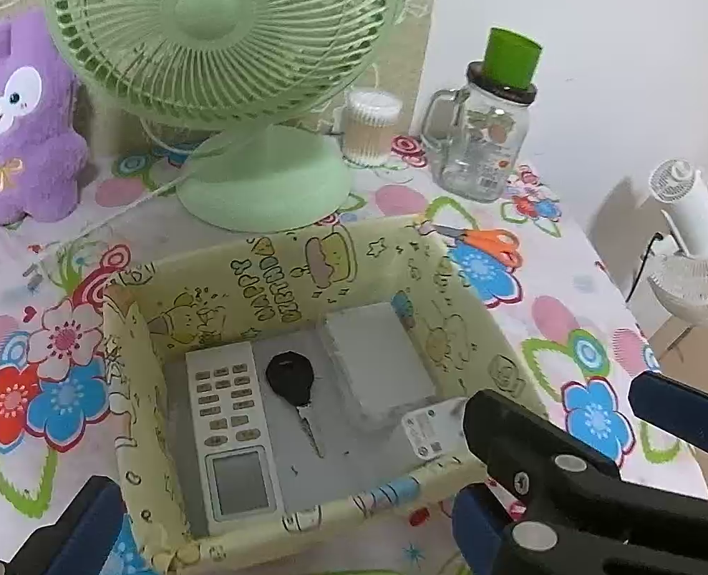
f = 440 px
camera proximity the spot at pixel (326, 495) vs the spot at pixel (593, 499) = spot at pixel (593, 499)
distance from camera to the spot at pixel (209, 476) (mm) = 217
depth order the spot at pixel (94, 247) vs the spot at pixel (352, 56) - farther = spot at pixel (94, 247)
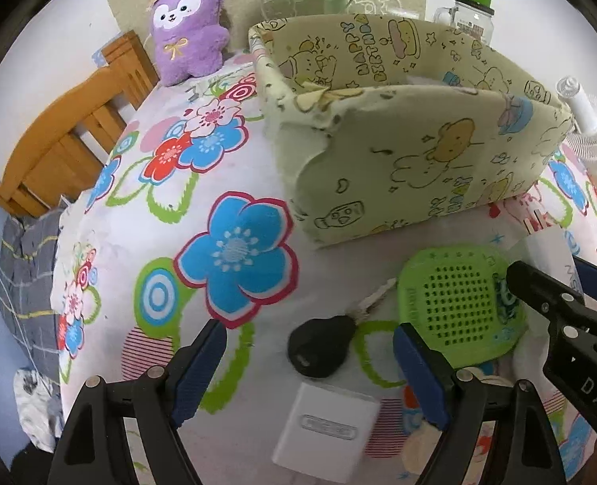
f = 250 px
camera proximity the spot at pixel (130, 300) vs the spot at pixel (319, 366) = spot at pixel (319, 366)
distance from camera to the spot at pixel (476, 346) (mm) = 100
depth order the spot at pixel (277, 321) vs the spot at pixel (331, 158) - farther = spot at pixel (277, 321)
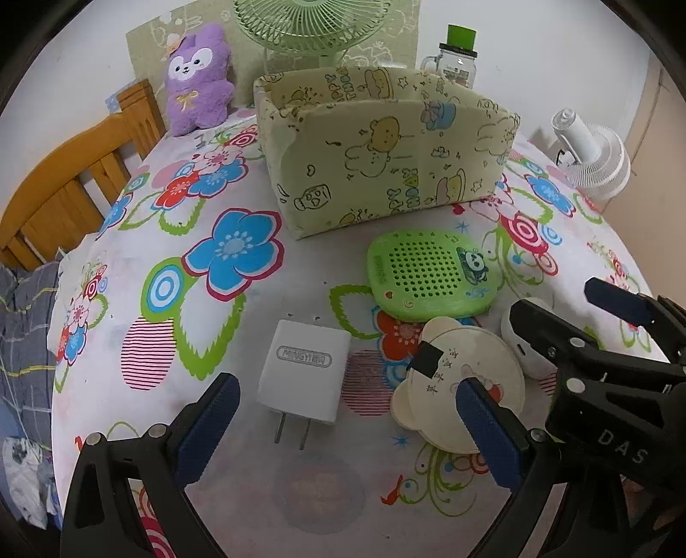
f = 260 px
camera proximity the spot at pixel (426, 235) vs the spot at pixel (140, 165) = spot at pixel (426, 235)
distance from camera to the spot at pixel (424, 241) (mm) = 180
depth order the spot at pixel (225, 136) vs the spot at pixel (253, 437) - farther = spot at pixel (225, 136)
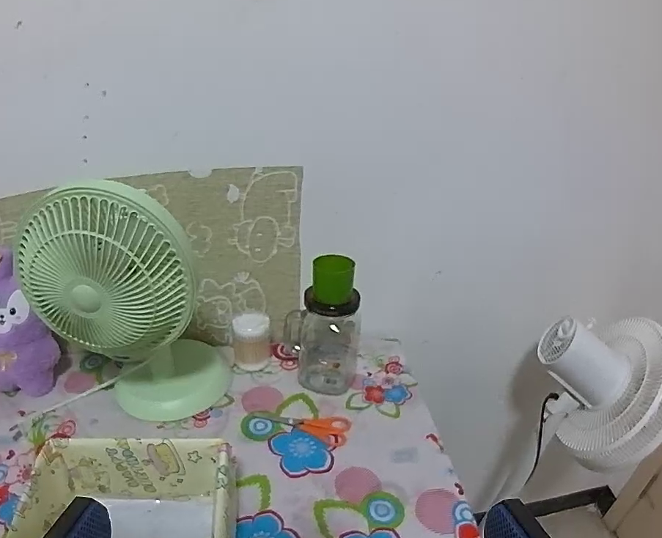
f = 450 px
camera proximity the spot at pixel (424, 485) vs the spot at pixel (642, 274) = spot at pixel (424, 485)
distance from camera to the spot at pixel (192, 282) (mm) = 441
depth order the spot at pixel (399, 181) vs the spot at pixel (9, 490) - farther = spot at pixel (399, 181)
